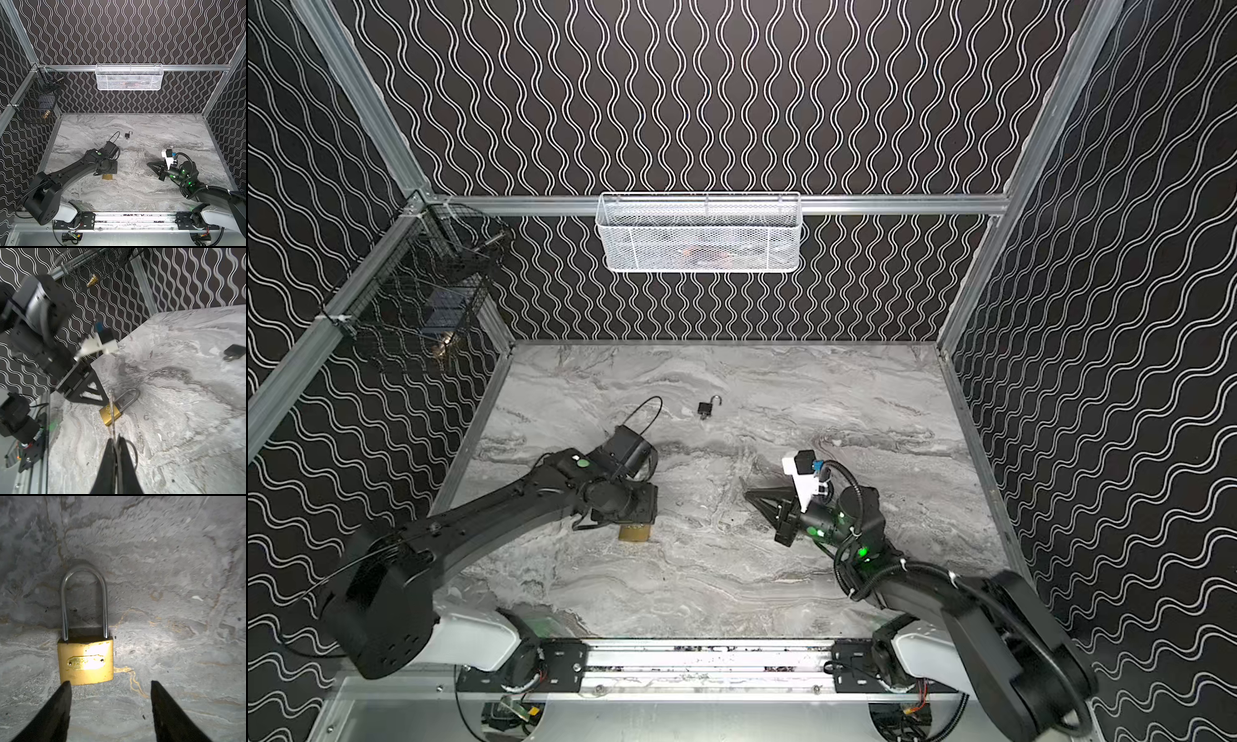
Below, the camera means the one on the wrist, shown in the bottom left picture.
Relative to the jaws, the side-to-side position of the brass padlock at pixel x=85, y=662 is 2.5 cm left.
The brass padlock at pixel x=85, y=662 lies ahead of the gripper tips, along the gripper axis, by 4.3 cm.
